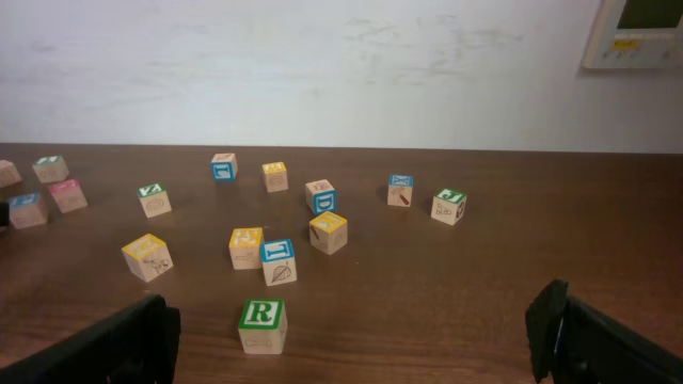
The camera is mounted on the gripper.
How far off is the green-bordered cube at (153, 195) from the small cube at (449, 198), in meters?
around 0.37 meters
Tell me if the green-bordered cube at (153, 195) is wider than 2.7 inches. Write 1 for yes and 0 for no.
0
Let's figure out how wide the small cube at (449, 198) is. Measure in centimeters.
around 4 centimeters
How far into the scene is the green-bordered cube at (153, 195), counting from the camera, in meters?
around 0.43 meters
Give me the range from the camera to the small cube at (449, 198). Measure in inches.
around 16 inches
